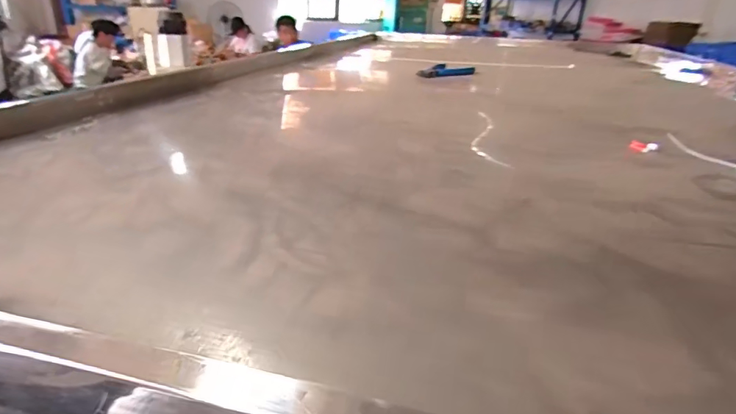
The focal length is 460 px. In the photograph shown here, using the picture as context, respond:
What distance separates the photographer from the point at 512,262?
0.669ft

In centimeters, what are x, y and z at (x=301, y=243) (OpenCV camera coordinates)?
(-3.1, 1.7, 21.3)

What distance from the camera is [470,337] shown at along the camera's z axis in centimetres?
15.9

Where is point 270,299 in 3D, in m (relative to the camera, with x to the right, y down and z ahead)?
(-0.037, 0.035, 0.173)

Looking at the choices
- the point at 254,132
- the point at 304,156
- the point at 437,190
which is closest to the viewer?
the point at 437,190

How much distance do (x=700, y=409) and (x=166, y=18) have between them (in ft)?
8.45

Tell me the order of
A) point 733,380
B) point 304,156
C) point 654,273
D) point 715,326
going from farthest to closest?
point 304,156, point 654,273, point 715,326, point 733,380

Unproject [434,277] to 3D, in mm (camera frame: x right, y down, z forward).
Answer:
(27, 29, 191)

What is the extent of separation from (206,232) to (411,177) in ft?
0.46

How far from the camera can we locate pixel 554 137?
453 mm

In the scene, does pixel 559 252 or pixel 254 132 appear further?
pixel 254 132

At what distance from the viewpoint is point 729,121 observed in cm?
48.4

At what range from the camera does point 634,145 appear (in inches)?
15.62

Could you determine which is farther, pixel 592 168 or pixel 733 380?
pixel 592 168

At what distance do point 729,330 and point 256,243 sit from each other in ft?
0.61

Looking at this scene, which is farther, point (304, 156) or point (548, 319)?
point (304, 156)

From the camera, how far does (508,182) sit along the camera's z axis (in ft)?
0.98

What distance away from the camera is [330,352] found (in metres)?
0.15

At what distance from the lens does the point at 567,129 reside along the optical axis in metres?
0.48

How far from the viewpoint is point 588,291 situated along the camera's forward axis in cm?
18.7

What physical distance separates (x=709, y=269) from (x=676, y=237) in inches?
1.18

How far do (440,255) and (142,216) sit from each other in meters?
0.15
